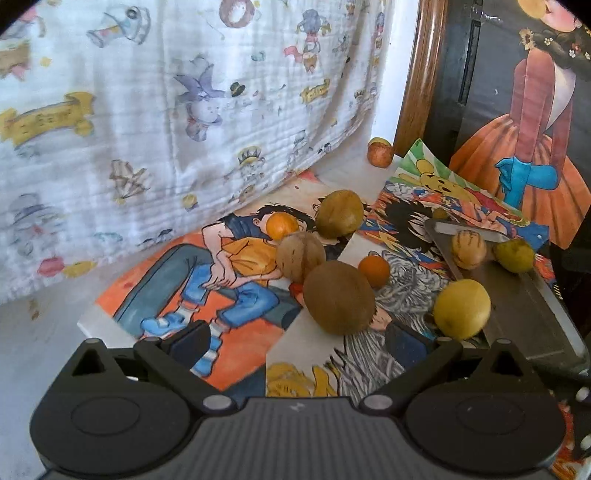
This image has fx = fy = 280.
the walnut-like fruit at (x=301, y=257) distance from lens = 242 millimeters
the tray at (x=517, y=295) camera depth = 284 millimeters
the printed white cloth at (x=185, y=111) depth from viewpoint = 180 millimeters
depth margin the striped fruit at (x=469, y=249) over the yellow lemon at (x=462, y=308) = 93 millimeters
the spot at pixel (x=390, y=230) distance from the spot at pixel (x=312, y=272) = 200 millimeters
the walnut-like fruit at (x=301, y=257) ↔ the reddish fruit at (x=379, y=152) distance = 465 millimeters
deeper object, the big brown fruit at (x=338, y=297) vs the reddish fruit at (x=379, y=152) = the reddish fruit
